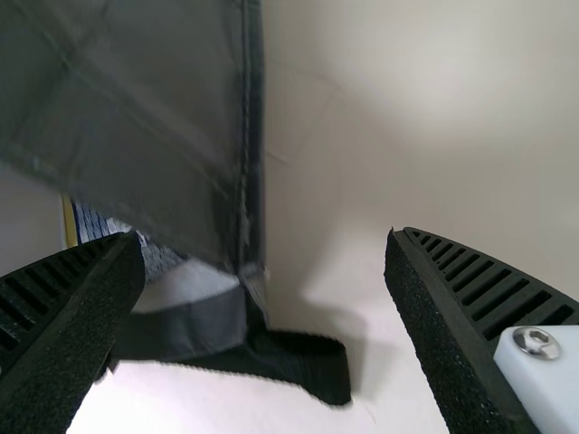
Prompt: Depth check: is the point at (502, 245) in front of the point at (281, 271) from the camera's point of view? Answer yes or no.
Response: yes

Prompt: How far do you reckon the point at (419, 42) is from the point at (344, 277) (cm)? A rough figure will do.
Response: 12 cm

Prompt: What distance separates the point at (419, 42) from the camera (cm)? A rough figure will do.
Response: 18 cm

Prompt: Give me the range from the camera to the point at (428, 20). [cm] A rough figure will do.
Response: 18 cm

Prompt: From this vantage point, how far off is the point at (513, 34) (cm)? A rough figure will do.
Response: 16 cm

